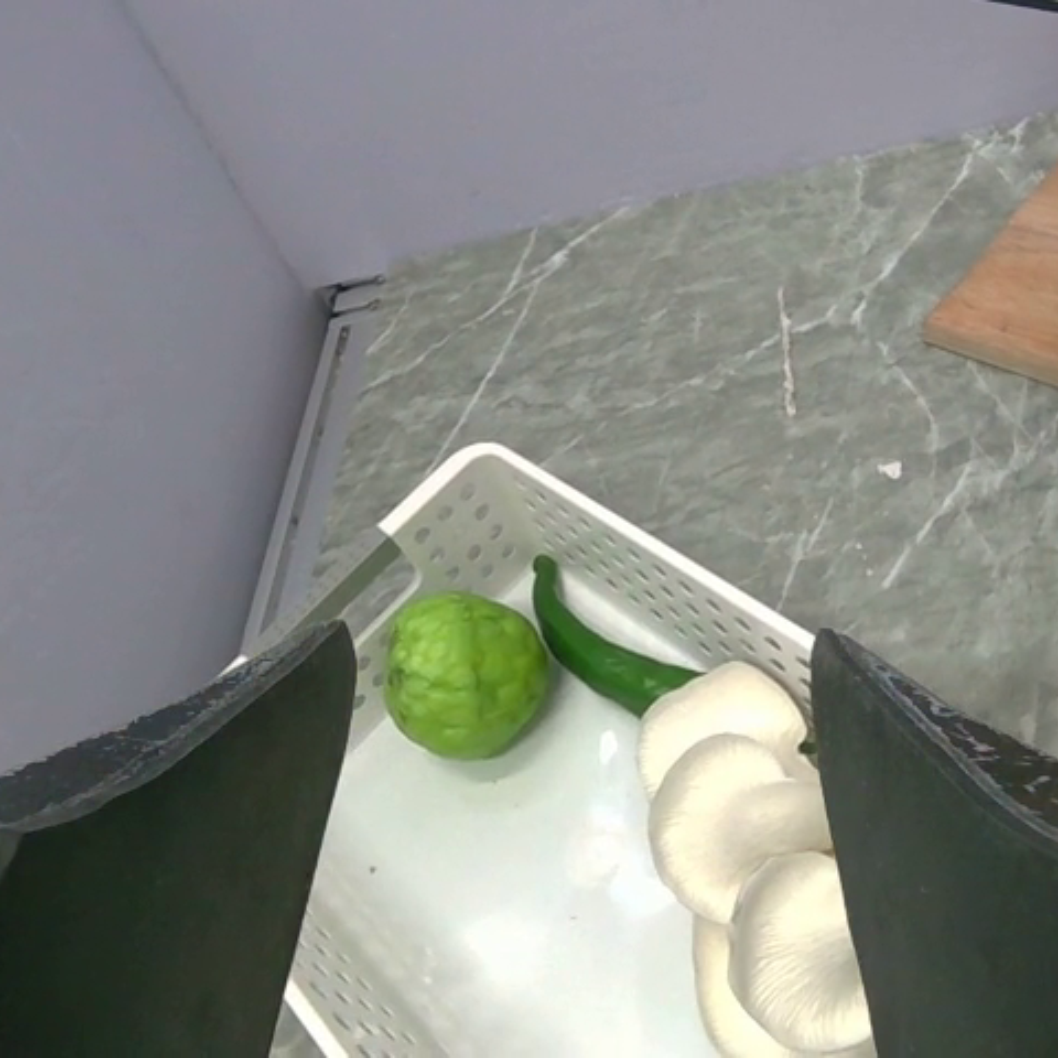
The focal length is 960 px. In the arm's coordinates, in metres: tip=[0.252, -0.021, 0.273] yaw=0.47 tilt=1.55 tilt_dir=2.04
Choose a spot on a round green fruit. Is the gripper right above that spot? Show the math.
Round green fruit: pixel (466, 675)
Where the gripper would land: (754, 966)
Gap right in the image ≈ -0.111 m
Gap up in the image ≈ 0.119 m
Image right, in the arm's axes = (cos(yaw), sin(yaw)) = (cos(0.47), sin(0.47)) = (0.892, 0.453)
Image up, in the arm's axes = (-sin(yaw), cos(yaw)) = (-0.453, 0.892)
Move = gap right × image right + gap up × image up = -0.111 × (0.892, 0.453) + 0.119 × (-0.453, 0.892) = (-0.153, 0.056) m
New position = tip + move = (0.252, -0.021) + (-0.153, 0.056) = (0.099, 0.035) m
Length of the move = √((-0.153)² + 0.056²) = 0.163 m
Lined up (within 0.02 m)? 0.163 ≥ 0.02, so no
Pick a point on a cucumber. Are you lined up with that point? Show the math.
Cucumber: pixel (607, 649)
Where the gripper would land: (754, 966)
Gap right in the image ≈ -0.059 m
Gap up in the image ≈ 0.144 m
Image right, in the arm's axes = (cos(yaw), sin(yaw)) = (cos(0.47), sin(0.47)) = (0.892, 0.453)
Image up, in the arm's axes = (-sin(yaw), cos(yaw)) = (-0.453, 0.892)
Move = gap right × image right + gap up × image up = -0.059 × (0.892, 0.453) + 0.144 × (-0.453, 0.892) = (-0.118, 0.102) m
New position = tip + move = (0.252, -0.021) + (-0.118, 0.102) = (0.134, 0.081) m
Length of the move = √((-0.118)² + 0.102²) = 0.156 m
Lined up (within 0.02 m)? 0.156 ≥ 0.02, so no
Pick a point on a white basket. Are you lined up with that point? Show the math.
White basket: pixel (662, 574)
Where the gripper would land: (754, 966)
Gap right in the image ≈ -0.025 m
Gap up in the image ≈ 0.150 m
Image right, in the arm's axes = (cos(yaw), sin(yaw)) = (cos(0.47), sin(0.47)) = (0.892, 0.453)
Image up, in the arm's axes = (-sin(yaw), cos(yaw)) = (-0.453, 0.892)
Move = gap right × image right + gap up × image up = -0.025 × (0.892, 0.453) + 0.150 × (-0.453, 0.892) = (-0.090, 0.122) m
New position = tip + move = (0.252, -0.021) + (-0.090, 0.122) = (0.162, 0.101) m
Length of the move = √((-0.090)² + 0.122²) = 0.152 m
Lined up (within 0.02 m)? 0.152 ≥ 0.02, so no
